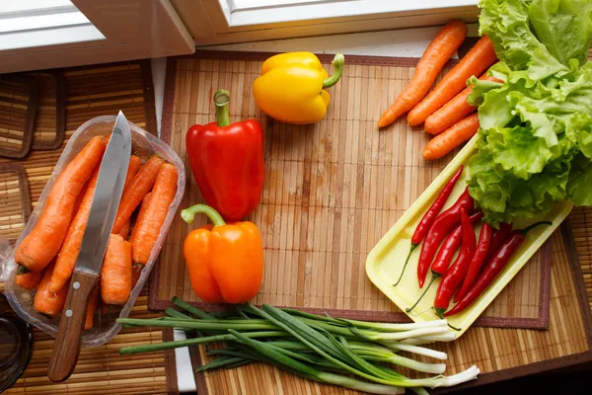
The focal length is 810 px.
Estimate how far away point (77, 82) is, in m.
0.96
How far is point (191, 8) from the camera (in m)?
0.85
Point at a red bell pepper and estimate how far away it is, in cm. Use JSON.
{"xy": [228, 161], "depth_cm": 89.0}
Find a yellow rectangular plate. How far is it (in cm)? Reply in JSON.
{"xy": [400, 249], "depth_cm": 94.1}
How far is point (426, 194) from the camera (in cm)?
93.1
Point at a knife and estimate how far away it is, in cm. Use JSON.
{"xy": [91, 250], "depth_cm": 87.1}
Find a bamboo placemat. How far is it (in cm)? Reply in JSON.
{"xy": [325, 192], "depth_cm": 94.6}
